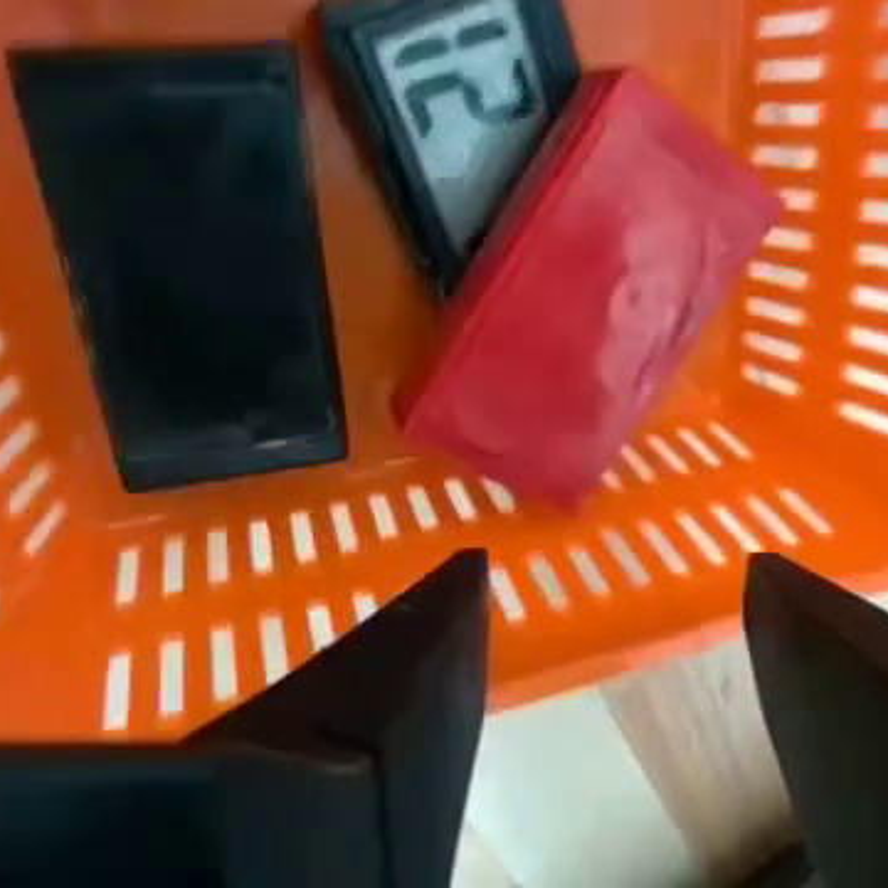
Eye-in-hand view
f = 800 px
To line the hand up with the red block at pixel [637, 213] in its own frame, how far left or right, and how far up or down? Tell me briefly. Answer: It's 0.3cm right and 4.6cm up.
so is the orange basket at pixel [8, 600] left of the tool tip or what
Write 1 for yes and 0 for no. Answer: 1
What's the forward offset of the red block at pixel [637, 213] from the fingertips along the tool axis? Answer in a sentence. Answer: Ignoring sideways offset, the red block at pixel [637, 213] is ahead of the fingertips along the gripper's pointing direction by 2.9cm.
